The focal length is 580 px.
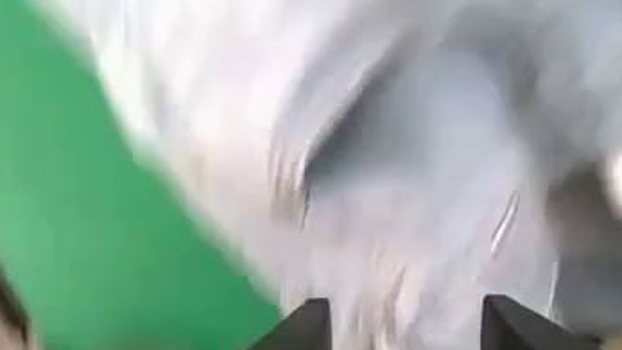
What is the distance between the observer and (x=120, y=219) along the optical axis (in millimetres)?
345

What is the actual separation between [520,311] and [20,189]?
32.9 cm

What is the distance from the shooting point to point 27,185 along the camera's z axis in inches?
13.84

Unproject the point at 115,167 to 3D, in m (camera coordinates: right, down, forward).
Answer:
(-0.110, -0.003, 0.342)

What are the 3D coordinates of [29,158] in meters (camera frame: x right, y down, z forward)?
(-0.160, -0.008, 0.350)

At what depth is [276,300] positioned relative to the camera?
33.4cm

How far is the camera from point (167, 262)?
0.343 meters

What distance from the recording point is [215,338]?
34.3cm

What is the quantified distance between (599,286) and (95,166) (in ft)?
0.934

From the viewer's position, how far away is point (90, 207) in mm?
347

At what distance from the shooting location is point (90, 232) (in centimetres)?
34.9

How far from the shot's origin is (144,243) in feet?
1.130

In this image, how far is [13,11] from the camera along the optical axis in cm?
34.1

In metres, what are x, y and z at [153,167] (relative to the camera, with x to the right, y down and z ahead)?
(-0.088, -0.003, 0.339)
